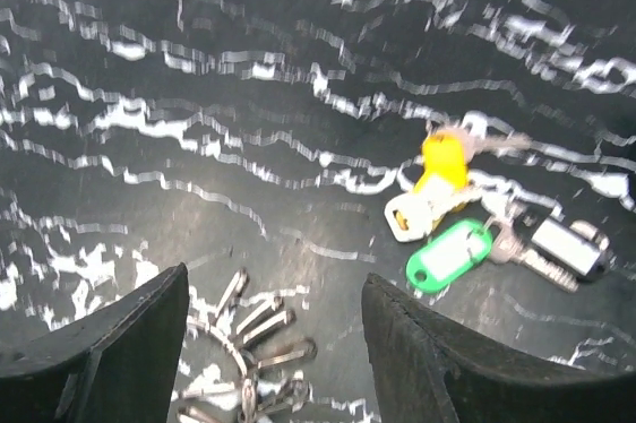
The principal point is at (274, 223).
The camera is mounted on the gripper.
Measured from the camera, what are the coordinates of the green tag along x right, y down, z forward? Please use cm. [9.7, 1.2, 22.8]
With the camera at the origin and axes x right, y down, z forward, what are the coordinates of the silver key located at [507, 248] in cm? [12.0, 1.3, 22.8]
